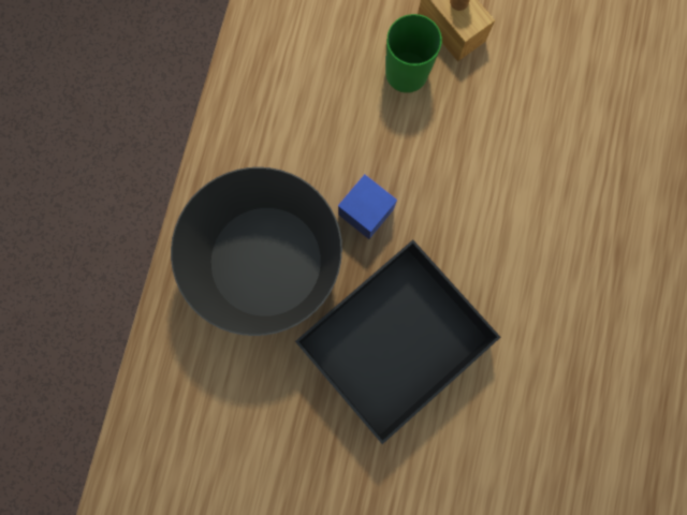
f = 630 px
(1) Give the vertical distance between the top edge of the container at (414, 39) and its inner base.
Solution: 6.1 cm
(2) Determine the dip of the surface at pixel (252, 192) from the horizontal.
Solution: 71 deg
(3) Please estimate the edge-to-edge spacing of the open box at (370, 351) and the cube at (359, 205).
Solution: 2.9 cm
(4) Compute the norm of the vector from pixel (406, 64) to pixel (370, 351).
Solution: 24.9 cm
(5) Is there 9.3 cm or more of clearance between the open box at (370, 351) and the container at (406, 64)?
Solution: yes
